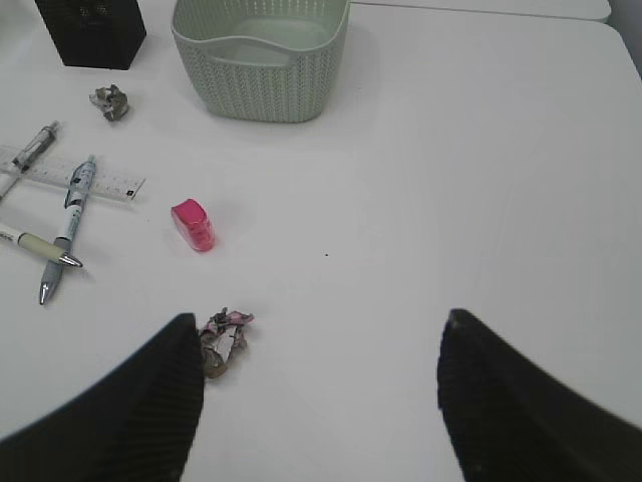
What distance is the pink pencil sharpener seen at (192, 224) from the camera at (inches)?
~14.7 inches
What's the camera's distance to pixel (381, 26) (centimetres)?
~59.8 centimetres
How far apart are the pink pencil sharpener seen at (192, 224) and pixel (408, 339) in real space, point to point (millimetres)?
~182 millimetres
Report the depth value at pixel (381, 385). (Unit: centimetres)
~33.7 centimetres
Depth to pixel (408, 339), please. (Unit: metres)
~0.357 metres
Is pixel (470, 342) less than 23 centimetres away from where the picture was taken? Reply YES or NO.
YES
